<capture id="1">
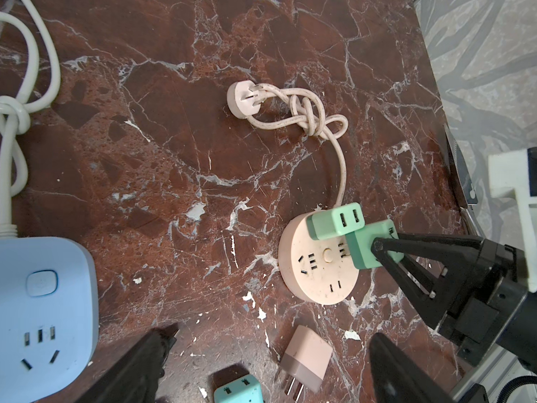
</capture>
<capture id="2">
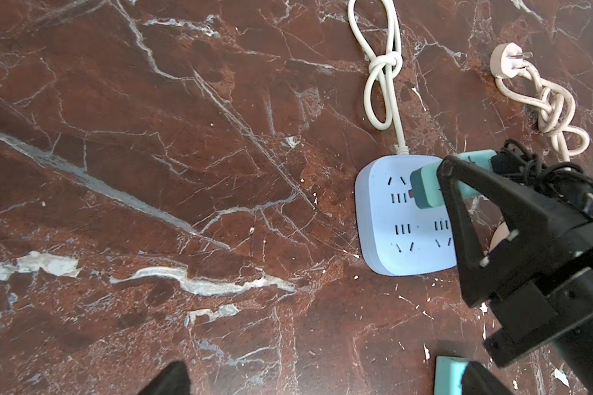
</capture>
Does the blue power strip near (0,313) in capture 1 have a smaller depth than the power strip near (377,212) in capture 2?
Yes
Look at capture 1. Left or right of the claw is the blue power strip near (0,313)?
Left
